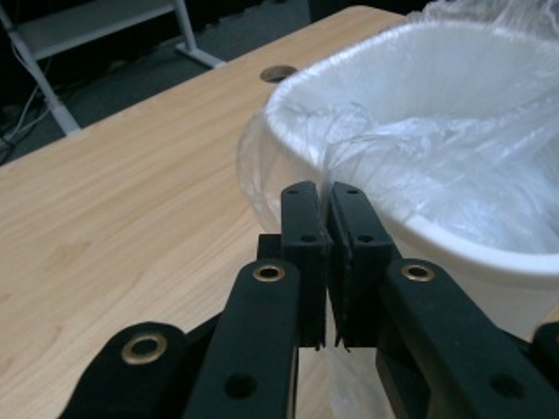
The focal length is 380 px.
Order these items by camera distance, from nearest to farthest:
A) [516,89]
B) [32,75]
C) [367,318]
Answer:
[367,318] → [516,89] → [32,75]

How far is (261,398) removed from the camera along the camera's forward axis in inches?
1.85

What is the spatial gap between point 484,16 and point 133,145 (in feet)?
1.160

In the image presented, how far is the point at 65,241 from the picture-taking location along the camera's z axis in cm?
32.7

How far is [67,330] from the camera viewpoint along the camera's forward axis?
267 millimetres

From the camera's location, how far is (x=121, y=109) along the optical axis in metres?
1.824

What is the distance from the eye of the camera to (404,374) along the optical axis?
68mm

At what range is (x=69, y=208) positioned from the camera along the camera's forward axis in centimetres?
35.8

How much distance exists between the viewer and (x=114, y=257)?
1.016 feet

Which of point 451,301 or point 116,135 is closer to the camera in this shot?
point 451,301

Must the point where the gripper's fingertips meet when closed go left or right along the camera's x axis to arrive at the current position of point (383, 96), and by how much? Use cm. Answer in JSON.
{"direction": "right", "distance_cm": 4.1}

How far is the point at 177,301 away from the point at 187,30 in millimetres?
2022

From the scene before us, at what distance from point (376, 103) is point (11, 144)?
1985 millimetres

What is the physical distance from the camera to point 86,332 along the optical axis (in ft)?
0.869

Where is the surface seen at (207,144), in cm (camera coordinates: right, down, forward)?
(-7.7, -7.0, 40.5)

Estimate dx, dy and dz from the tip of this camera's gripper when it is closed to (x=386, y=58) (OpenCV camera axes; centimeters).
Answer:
(4.0, -8.2, 7.2)

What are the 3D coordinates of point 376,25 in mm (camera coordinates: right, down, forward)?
(147, -280, 569)

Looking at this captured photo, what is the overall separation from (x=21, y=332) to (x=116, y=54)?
2185 mm

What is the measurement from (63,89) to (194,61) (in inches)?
27.00

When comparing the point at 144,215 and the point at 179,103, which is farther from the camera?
the point at 179,103

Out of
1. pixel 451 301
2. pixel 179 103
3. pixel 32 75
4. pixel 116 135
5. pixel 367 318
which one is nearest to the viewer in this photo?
pixel 451 301

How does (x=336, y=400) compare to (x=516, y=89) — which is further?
(x=336, y=400)

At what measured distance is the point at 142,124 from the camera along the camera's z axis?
44.7 cm

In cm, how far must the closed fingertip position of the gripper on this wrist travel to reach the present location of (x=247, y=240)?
19.7

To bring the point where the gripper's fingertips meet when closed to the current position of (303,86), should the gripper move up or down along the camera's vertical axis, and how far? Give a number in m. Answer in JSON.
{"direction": "up", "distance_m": 0.059}

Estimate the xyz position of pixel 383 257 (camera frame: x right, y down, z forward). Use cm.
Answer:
(2.1, 1.0, 7.6)

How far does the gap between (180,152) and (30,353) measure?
0.221 meters
